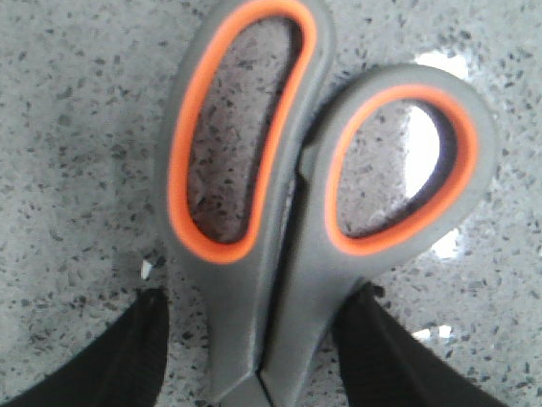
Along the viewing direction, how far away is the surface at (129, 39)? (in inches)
It's 4.7in away.
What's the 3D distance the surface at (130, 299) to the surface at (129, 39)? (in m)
They're about 0.069m apart.
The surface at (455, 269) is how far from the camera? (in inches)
I'd estimate 4.9in.
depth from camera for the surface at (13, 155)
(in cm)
Maybe 12.6cm.
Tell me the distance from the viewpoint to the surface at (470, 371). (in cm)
Roughly 12.8cm.
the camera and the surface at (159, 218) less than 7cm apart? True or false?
False
